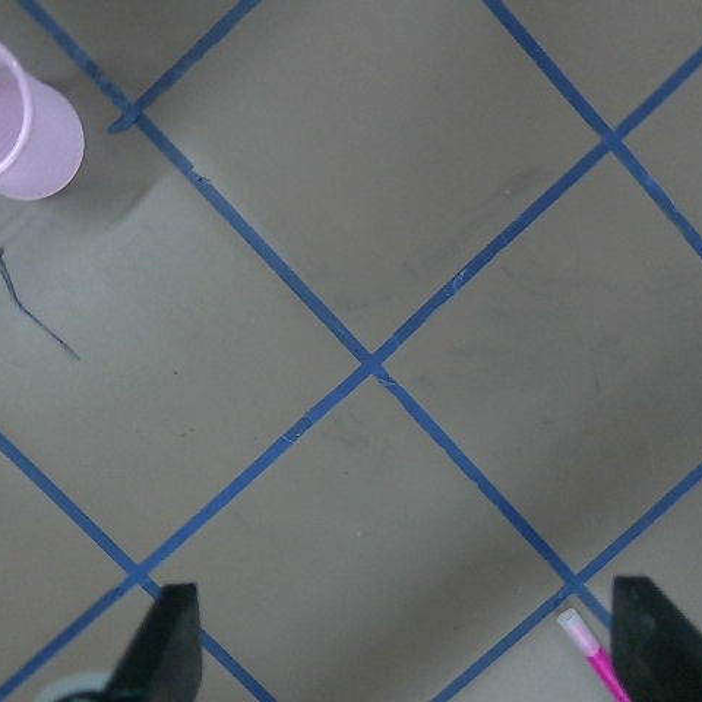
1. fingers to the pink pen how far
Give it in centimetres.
43.3
